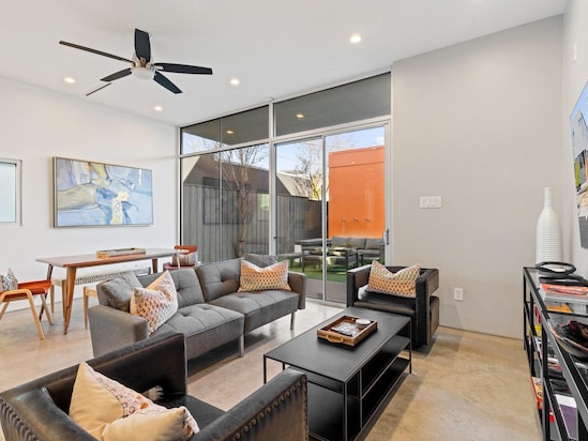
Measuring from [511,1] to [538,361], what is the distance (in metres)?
3.05

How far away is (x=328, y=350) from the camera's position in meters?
1.97

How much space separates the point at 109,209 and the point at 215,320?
3.81 m

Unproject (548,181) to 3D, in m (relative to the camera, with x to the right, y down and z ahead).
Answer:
(2.50, -0.39, 3.10)

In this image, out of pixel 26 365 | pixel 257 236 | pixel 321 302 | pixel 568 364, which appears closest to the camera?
pixel 568 364

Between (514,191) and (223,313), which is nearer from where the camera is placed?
(223,313)

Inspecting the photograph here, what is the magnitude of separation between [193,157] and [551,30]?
5724mm

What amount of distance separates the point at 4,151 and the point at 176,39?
3.00 meters

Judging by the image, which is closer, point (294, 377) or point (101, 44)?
point (294, 377)

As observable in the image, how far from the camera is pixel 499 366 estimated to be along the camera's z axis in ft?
8.80

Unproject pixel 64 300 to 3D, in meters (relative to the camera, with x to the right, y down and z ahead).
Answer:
(-2.62, 0.91, 3.43)

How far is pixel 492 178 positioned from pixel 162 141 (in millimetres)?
5734

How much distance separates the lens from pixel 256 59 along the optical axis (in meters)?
3.80

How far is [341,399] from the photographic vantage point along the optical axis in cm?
203

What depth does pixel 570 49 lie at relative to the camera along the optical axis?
2705 mm

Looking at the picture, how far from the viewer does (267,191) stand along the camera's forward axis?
5.30 m

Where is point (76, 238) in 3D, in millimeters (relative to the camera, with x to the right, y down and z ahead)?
(-3503, 283, 4845)

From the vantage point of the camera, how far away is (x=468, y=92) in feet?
11.4

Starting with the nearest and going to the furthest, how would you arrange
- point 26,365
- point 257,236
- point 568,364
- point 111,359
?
1. point 568,364
2. point 111,359
3. point 26,365
4. point 257,236

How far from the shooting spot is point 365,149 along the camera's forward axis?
433 cm

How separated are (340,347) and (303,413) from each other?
0.87 metres

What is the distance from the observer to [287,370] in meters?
1.22

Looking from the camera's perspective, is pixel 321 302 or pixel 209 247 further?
pixel 209 247
